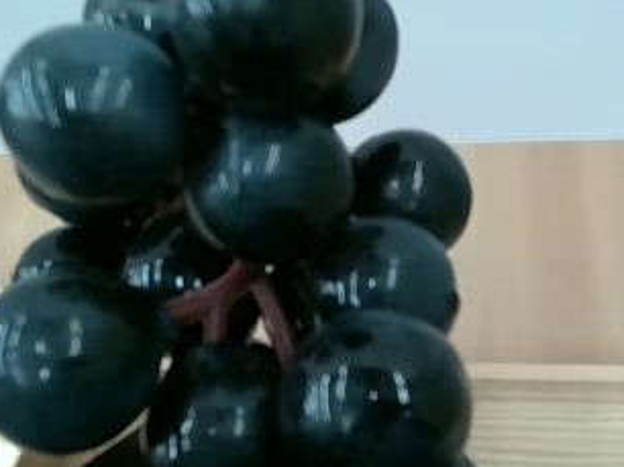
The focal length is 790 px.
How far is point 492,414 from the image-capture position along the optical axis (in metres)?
0.37

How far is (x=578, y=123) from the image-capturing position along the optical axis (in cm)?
44.8

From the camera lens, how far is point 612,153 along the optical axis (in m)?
0.45

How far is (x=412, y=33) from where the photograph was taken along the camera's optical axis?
1.315 ft

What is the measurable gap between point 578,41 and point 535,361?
0.540ft

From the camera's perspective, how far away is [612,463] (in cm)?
35.1

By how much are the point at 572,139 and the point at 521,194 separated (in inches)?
1.97

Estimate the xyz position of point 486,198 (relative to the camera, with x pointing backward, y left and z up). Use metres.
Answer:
(-0.448, -0.101, 0.020)

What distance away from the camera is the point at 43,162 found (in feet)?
0.31

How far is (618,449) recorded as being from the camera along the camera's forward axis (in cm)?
35.3

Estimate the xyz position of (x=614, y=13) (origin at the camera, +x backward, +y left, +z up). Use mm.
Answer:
(-373, -148, 108)

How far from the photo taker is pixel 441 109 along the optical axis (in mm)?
450

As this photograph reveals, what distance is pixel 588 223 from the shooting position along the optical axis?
0.43 m

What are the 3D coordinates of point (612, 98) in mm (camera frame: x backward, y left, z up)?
(-425, -167, 75)
